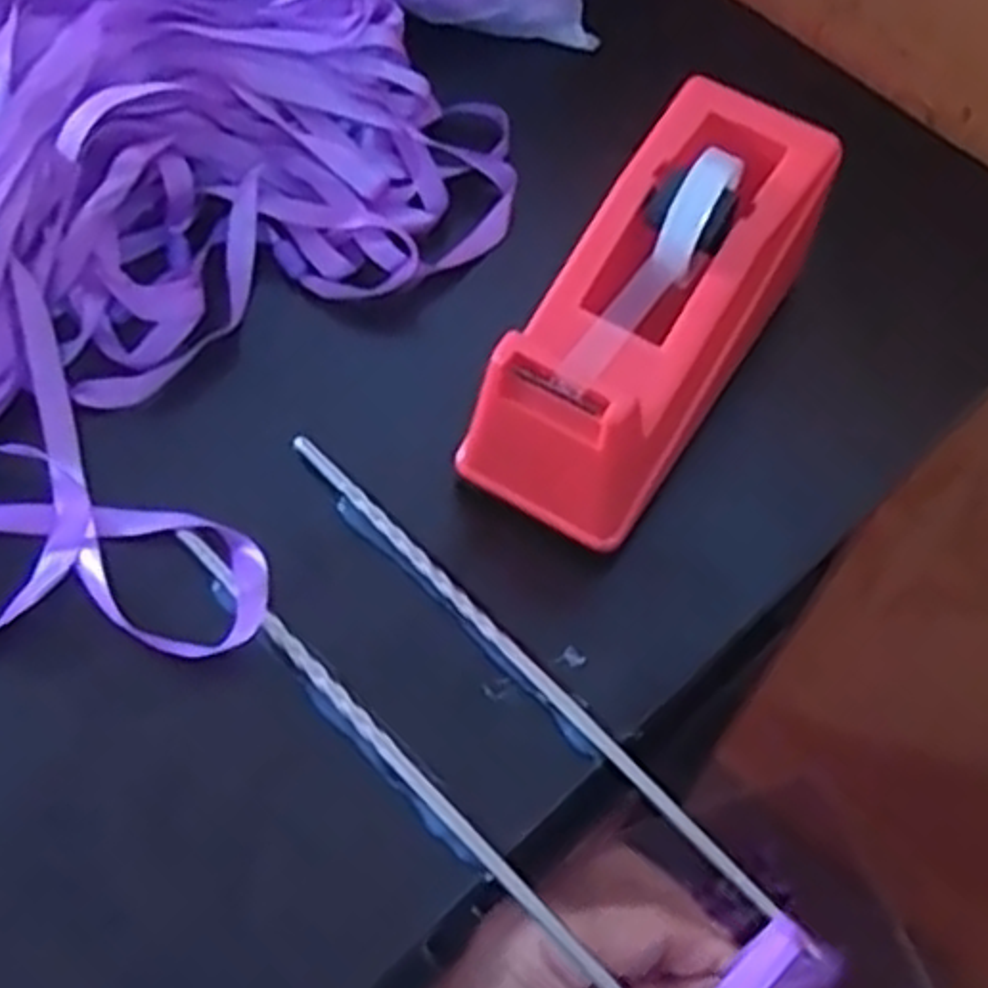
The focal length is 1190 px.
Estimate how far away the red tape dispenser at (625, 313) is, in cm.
38.9
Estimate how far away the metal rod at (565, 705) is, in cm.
36.3
